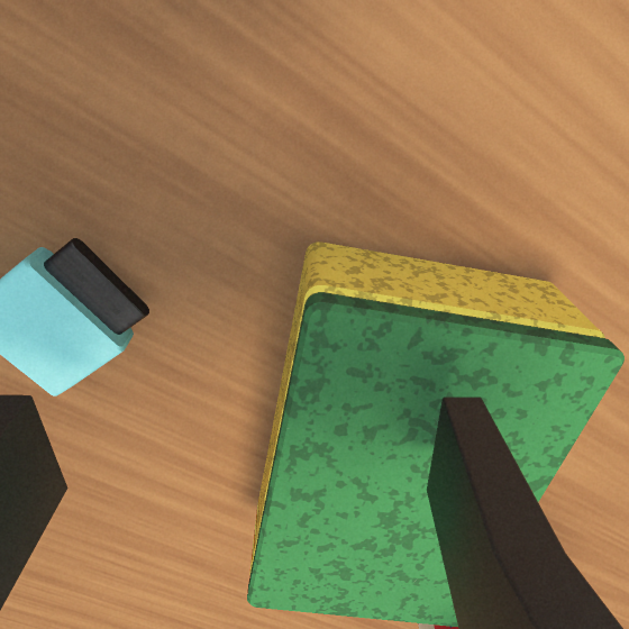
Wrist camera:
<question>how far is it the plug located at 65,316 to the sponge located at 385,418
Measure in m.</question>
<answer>About 0.077 m.</answer>
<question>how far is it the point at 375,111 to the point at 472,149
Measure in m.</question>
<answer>About 0.023 m.</answer>
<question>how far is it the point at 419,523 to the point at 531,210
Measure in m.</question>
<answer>About 0.078 m.</answer>
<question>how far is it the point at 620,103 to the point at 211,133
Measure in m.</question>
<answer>About 0.086 m.</answer>
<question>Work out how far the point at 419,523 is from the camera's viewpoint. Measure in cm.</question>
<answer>About 11.5 cm.</answer>
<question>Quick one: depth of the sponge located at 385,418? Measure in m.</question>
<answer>About 0.098 m.</answer>
